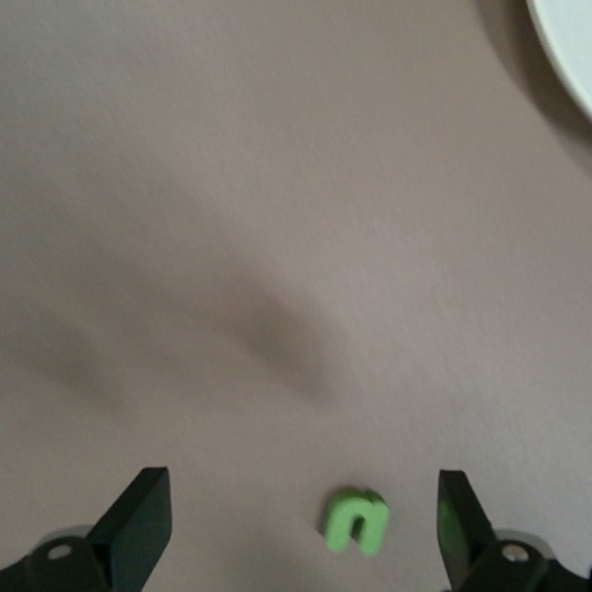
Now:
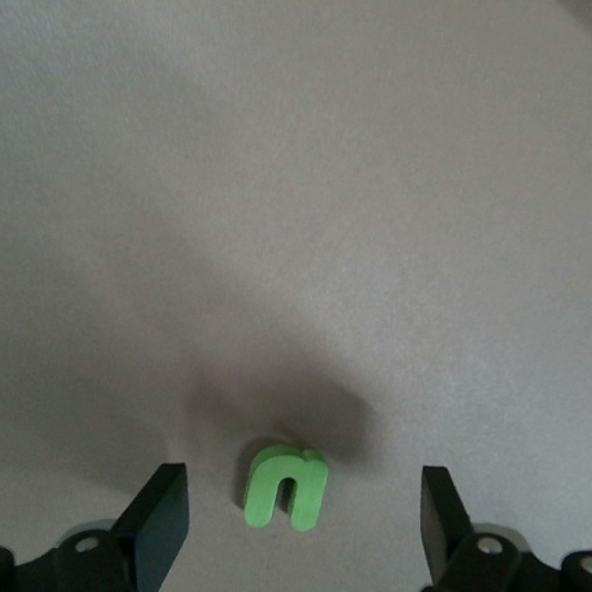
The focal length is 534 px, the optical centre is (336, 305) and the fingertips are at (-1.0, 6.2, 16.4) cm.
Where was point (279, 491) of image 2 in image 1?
[352, 526]
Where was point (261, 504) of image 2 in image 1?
[339, 536]
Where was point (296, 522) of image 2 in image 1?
[364, 548]
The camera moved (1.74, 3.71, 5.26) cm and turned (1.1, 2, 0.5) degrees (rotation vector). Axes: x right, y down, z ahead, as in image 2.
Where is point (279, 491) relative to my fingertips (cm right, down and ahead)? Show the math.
In image 1: (352, 526)
Lens distortion: small
With the camera's turn undone = (352, 526) rotated by (-1.1, -2, -0.5) degrees = (335, 538)
Shift in x = 335 - 279 = 56 px
Pixels from centre = 335 - 336 = -1 px
Depth = (focal length * move right - pixels from centre * move ahead) / shift = (534 * 1.74 - (-1) * 5.26) / 56 = (929.16 - (-5.26)) / 56 = 934.42 / 56 = 16.7 cm
Right of the camera = (x - centre x) * depth / focal length = (279 - 336) * 16.7 / 534 = -1.8 cm
Down from the camera = (y - centre y) * depth / focal length = (491 - 305) * 16.7 / 534 = 5.8 cm
Offset = (right, down, depth) - fingertips = (-1.8, 5.8, 16.7) - (-1.0, 6.2, 16.4) = (-0.8, -0.4, 0.3) cm
Between the fingers? yes
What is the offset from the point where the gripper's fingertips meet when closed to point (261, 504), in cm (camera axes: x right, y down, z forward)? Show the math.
In image 1: (339, 536)
Lens distortion: small
With the camera's turn undone = (339, 536) rotated by (-1.1, -2, -0.5) degrees = (322, 548)
Shift in x = 322 - 261 = 61 px
Pixels from centre = 322 - 336 = -14 px
Depth = (focal length * move right - pixels from centre * move ahead) / shift = (534 * 1.74 - (-14) * 5.26) / 61 = (929.16 - (-73.64)) / 61 = 1002.8 / 61 = 16.4 cm
Right of the camera = (x - centre x) * depth / focal length = (261 - 336) * 16.4 / 534 = -2.3 cm
Down from the camera = (y - centre y) * depth / focal length = (504 - 305) * 16.4 / 534 = 6.1 cm
Offset = (right, down, depth) - fingertips = (-2.3, 6.1, 16.4) - (-1.0, 6.2, 16.4) = (-1.3, -0.1, 0.0) cm
Between the fingers? yes
